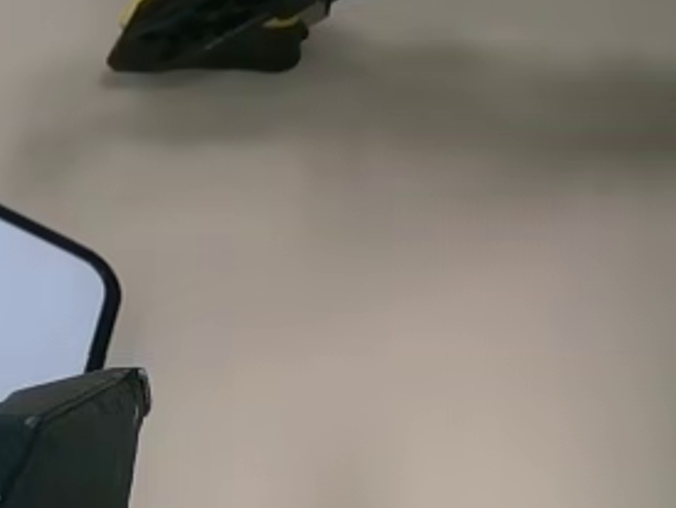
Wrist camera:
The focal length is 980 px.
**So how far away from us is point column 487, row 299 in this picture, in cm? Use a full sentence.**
The distance between the lens and point column 487, row 299 is 28.4 cm.

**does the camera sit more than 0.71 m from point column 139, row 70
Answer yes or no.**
No.

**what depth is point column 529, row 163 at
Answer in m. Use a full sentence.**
From the viewpoint of this photo, point column 529, row 163 is 0.325 m away.

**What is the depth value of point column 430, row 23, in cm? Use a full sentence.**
The camera sees point column 430, row 23 at a depth of 38.7 cm.

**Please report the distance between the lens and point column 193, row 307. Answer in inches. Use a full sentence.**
The depth of point column 193, row 307 is 11.3 in.

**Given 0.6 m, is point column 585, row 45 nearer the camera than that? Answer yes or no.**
Yes.

